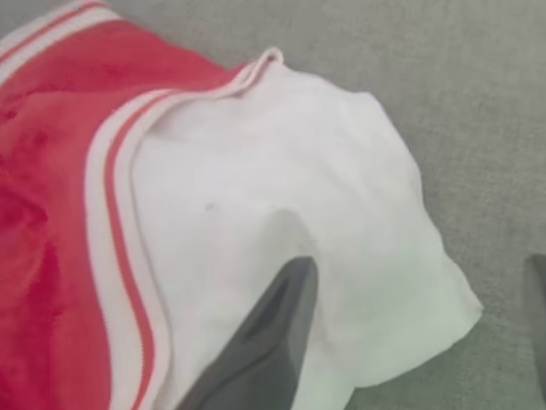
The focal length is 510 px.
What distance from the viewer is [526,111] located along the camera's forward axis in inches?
7.18

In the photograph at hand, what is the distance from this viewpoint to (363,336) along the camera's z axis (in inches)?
5.61

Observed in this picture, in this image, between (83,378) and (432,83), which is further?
(432,83)

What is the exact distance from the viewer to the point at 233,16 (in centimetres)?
23.4

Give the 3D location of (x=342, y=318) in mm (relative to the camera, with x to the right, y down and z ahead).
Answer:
(19, 31, 140)

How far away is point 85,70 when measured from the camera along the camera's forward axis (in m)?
0.206

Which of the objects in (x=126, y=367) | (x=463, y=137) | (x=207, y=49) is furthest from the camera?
(x=207, y=49)

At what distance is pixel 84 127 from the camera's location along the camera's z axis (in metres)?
0.178

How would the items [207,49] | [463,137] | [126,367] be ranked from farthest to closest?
[207,49], [463,137], [126,367]

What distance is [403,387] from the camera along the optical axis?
0.512ft

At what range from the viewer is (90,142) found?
174 mm

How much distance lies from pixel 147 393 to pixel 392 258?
7.4 centimetres

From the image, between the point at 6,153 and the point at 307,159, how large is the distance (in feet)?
0.325

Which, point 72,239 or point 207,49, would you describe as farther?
point 207,49

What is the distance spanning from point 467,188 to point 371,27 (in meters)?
0.087

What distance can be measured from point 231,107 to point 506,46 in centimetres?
11.7

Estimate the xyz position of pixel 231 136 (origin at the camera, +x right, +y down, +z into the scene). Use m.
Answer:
(-0.012, -0.021, 0.165)

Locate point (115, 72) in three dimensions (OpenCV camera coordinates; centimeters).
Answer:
(-5.7, -4.9, 20.6)

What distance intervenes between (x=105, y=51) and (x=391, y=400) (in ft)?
0.535

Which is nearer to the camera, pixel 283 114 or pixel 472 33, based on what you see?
pixel 283 114

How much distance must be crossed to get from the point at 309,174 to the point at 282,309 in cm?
6.4

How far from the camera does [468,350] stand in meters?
0.155

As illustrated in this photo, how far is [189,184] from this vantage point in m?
0.159
